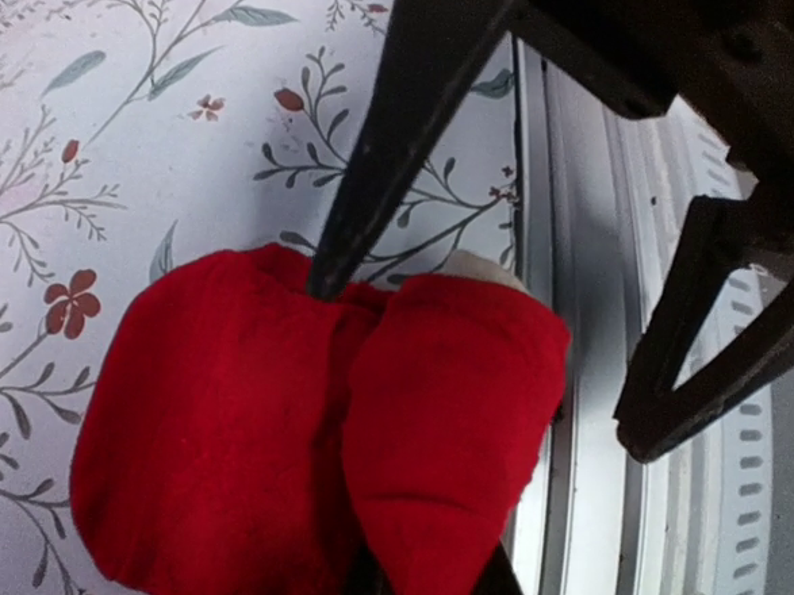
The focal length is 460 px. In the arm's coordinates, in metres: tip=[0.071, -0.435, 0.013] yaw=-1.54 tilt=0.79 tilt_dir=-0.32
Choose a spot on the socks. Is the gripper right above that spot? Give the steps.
Socks: pixel (231, 432)
Going straight down, the gripper lands at: (430, 535)
Gap right in the picture: about -0.043 m
Gap up in the picture: about 0.021 m
Picture right, in the arm's axes = (cos(yaw), sin(yaw)) = (cos(-1.54), sin(-1.54)) = (0.031, -1.000)
Picture up, in the arm's axes = (-sin(yaw), cos(yaw)) = (1.000, 0.031)
Move = gap right * picture right + gap up * picture up = -0.043 * (0.031, -1.000) + 0.021 * (1.000, 0.031) = (0.020, 0.044) m
Goal = tip + move = (0.071, -0.435) + (0.020, 0.044) = (0.091, -0.391) m
Length of the move = sqrt(0.020^2 + 0.044^2) = 0.048 m
Lined up (within 0.02 m)? 0.048 >= 0.02, so no
